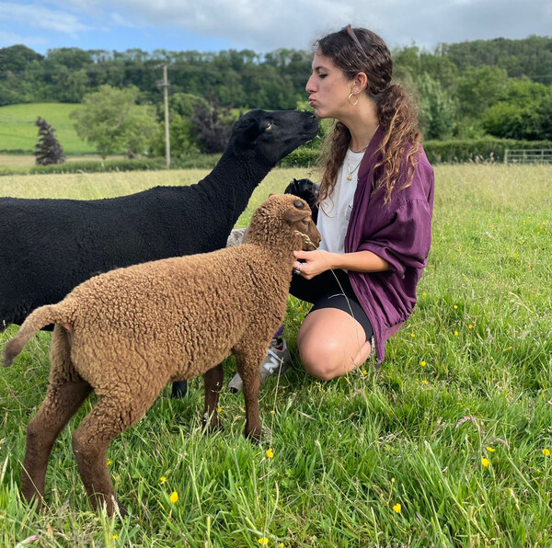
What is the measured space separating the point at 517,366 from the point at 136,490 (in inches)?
97.6

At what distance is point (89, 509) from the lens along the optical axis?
1.83m

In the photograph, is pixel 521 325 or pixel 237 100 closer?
pixel 521 325

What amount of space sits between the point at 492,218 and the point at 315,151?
450 cm

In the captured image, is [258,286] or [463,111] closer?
[258,286]

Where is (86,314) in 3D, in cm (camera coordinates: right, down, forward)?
(-74, 16, 173)

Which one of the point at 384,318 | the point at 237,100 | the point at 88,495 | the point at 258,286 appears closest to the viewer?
the point at 88,495

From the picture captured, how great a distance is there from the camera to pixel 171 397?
285cm

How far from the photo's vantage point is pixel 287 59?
228 feet

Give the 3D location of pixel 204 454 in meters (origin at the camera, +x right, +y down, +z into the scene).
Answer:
(-0.32, 0.82, 2.03)

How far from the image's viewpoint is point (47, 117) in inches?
2768

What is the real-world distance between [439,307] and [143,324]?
9.15 feet

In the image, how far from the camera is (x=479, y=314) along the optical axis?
139 inches

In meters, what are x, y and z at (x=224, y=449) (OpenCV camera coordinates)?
(-0.24, 0.82, 2.09)

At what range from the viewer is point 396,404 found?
258 cm

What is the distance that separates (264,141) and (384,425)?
244 cm

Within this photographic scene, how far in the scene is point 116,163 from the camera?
45.2 meters

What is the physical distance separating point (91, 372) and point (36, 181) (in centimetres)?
1281

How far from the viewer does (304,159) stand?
14.8ft

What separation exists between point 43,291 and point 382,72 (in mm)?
2631

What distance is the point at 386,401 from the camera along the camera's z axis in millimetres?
2553

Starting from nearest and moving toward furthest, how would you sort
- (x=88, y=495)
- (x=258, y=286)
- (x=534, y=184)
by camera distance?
(x=88, y=495) < (x=258, y=286) < (x=534, y=184)
